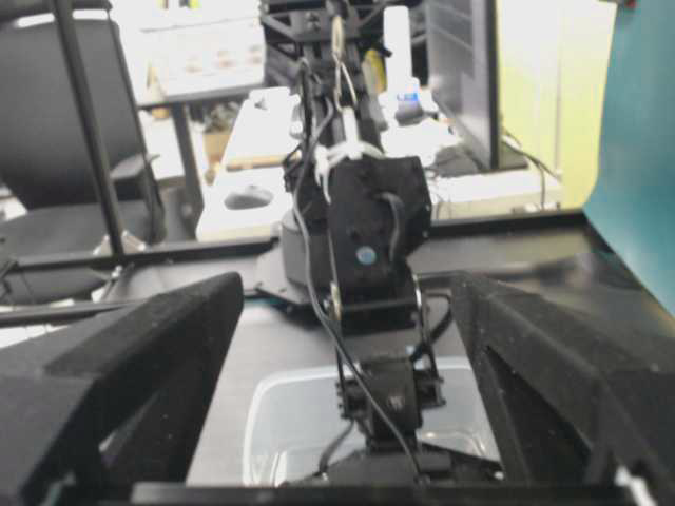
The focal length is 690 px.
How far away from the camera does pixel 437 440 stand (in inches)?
21.65

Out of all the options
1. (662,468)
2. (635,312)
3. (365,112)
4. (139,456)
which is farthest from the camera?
(635,312)

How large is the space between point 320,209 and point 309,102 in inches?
4.39

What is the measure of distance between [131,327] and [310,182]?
494 mm

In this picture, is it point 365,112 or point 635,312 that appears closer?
point 365,112

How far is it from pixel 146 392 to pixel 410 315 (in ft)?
1.143

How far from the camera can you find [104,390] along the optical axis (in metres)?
0.096

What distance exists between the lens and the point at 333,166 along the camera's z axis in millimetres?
442

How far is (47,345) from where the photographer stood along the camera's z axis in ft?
0.326

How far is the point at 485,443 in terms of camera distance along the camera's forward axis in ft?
1.798

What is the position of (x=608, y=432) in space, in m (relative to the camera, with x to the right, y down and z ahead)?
(0.036, 0.022, 0.090)

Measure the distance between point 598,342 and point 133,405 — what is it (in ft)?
0.228

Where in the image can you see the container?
(307, 423)

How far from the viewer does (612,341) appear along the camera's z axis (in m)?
0.099

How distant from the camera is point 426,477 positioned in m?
0.426

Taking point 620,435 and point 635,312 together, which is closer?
point 620,435

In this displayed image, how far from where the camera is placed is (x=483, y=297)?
0.136 m

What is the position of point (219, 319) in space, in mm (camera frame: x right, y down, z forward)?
(-24, 12, 145)
